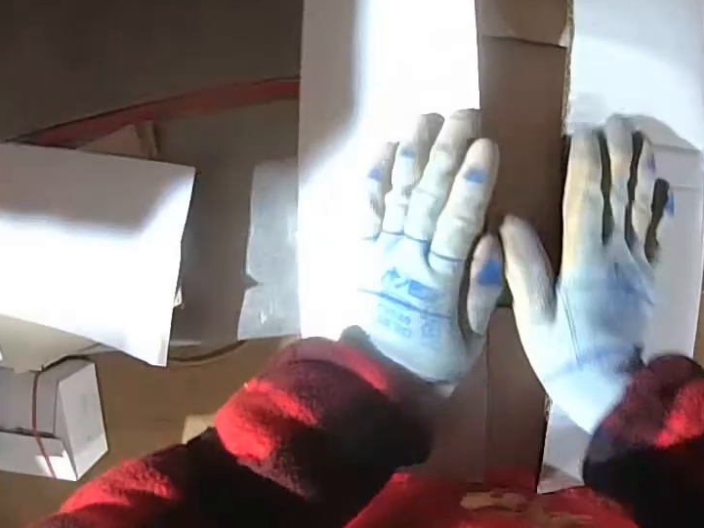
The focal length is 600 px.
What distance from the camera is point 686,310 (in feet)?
1.165

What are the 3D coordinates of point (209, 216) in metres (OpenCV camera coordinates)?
(-0.135, -0.046, 0.559)

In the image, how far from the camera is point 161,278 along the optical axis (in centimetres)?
53.7

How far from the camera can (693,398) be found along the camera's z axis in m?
0.267

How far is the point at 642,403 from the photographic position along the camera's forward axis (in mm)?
276

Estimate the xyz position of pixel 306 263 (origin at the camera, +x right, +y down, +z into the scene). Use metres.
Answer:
(-0.029, -0.001, 0.384)

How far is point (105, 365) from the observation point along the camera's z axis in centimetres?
139.6

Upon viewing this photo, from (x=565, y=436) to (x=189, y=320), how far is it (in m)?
0.381

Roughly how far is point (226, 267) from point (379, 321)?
11.05 inches

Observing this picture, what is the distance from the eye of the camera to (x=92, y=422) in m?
1.381

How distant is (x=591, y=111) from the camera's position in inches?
12.59

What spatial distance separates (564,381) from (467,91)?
162 mm

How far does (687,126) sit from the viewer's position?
34.2 centimetres

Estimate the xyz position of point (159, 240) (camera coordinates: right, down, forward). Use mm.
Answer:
(-178, -23, 536)

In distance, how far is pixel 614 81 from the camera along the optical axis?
0.320 meters
